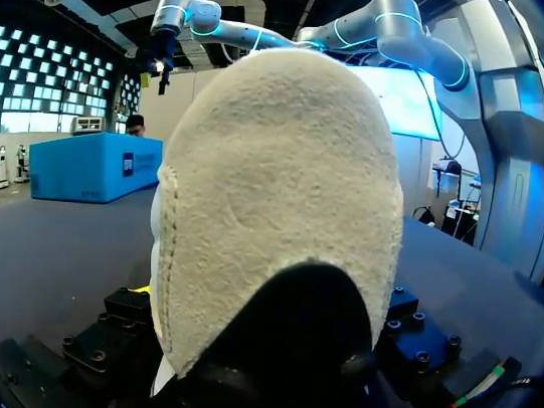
Quick one: pixel (142,240) or pixel (101,208), which is farther out from the camera?

Pixel (101,208).

Work out how far pixel (149,175) is from the camera's viewpoint. Answer in m.

0.55 m.

Estimate the true distance between pixel (142,240) and pixel (141,117). Answer in m.

1.89 m.

From the camera's viewpoint, is pixel (129,68) closer in than pixel (438,184)?

Nope.

Looking at this photo, what's the depth of pixel (429,113) in m?

1.34 m.

Check whether the distance from the camera to pixel (141,117) is below 3.7 m.

Yep.

